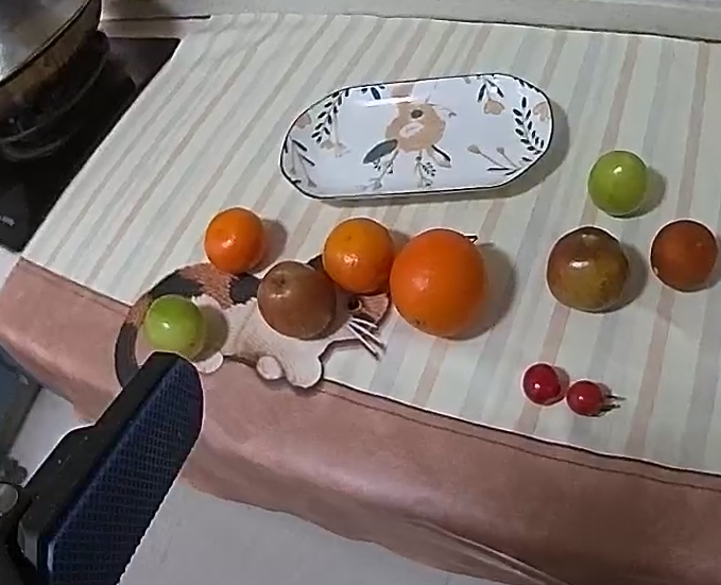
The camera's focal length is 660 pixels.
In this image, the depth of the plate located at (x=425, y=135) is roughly 65cm.
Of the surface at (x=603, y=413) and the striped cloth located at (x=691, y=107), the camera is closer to the surface at (x=603, y=413).
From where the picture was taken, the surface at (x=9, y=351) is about 73cm away.
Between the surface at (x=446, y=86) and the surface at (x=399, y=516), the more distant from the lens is the surface at (x=446, y=86).
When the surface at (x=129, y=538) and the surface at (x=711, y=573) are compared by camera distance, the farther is the surface at (x=711, y=573).
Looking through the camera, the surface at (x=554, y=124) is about 61cm away.
